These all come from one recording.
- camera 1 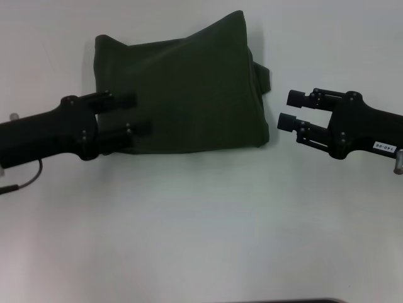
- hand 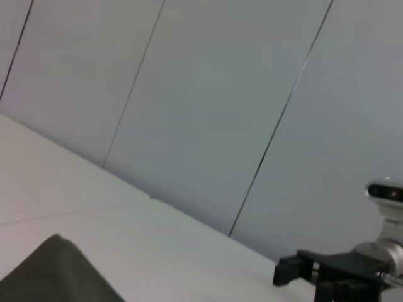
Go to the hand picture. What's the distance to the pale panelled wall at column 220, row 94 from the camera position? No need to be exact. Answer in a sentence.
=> From where the picture was taken, the pale panelled wall at column 220, row 94 is about 90 cm away.
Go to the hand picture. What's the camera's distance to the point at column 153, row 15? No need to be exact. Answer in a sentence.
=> Measured from the camera, the point at column 153, row 15 is 96 cm away.
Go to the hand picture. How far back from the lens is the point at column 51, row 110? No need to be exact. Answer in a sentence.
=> The point at column 51, row 110 lies at roughly 105 cm from the camera.
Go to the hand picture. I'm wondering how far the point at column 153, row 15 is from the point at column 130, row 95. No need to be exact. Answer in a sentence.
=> Measured in 3D, the distance from the point at column 130, row 95 to the point at column 153, row 15 is 20 cm.
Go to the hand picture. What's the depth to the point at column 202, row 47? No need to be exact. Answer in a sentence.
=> In camera coordinates, the point at column 202, row 47 has a depth of 92 cm.
